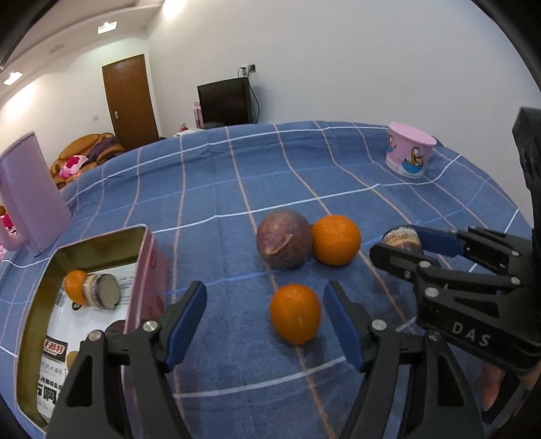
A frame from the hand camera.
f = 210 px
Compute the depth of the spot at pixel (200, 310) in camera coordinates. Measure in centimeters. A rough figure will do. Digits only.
10

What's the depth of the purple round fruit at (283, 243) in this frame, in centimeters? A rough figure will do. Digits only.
15

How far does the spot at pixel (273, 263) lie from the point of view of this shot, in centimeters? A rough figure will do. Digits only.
16

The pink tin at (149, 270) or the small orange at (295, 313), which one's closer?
small orange

